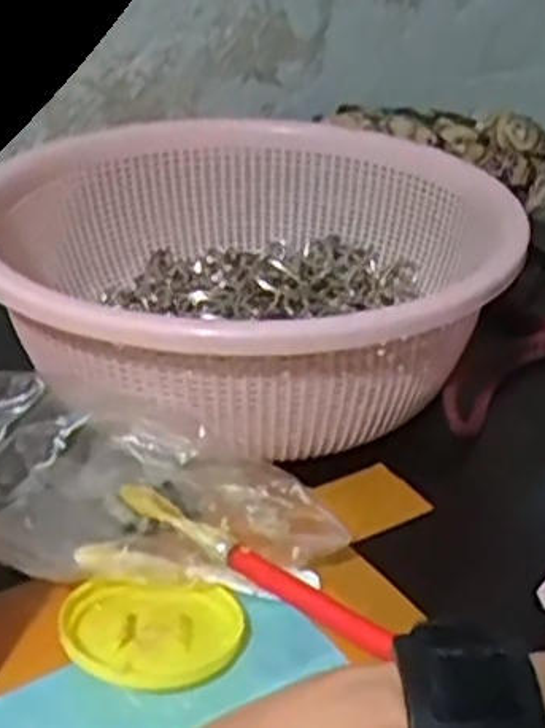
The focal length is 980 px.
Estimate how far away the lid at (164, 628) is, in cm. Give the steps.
Edges: (58, 631), (246, 636)
True size ≈ 7.1 cm
Size in the image = √((246 - 58)² + (636 - 631)²) = 188 px
Depth = focal length × true size / size in the image = 980 × 7.1 / 188 = 37.0 cm
